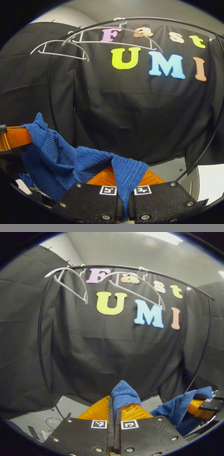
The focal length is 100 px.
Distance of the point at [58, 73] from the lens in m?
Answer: Maybe 0.894 meters.
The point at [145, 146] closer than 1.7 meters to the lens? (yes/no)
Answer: Yes.
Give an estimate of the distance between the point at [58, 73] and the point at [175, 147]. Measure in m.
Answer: About 1.586 meters.
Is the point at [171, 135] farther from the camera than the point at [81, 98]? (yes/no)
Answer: No.
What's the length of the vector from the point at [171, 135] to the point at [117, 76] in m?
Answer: Around 0.839 meters.
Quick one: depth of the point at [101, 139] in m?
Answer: Maybe 0.996 meters.
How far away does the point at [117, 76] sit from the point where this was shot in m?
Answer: 0.866 meters.
